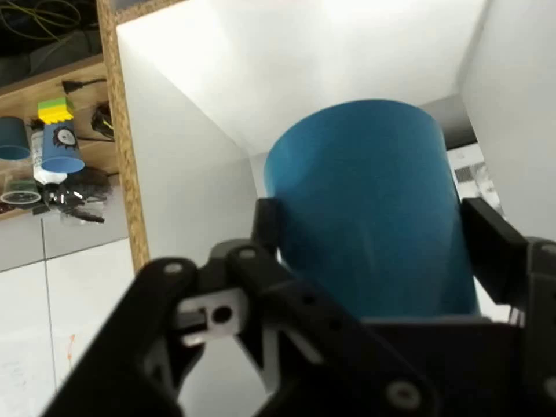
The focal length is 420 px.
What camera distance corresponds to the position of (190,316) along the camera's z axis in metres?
0.108

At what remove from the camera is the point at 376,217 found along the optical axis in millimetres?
135

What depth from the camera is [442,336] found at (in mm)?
88

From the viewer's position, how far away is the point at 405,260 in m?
0.130

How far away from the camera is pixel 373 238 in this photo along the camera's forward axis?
5.23 inches

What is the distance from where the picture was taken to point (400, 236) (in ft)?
0.435

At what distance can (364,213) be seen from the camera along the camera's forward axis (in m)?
0.136

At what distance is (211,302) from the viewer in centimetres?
10.9

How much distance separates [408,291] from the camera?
0.417 feet
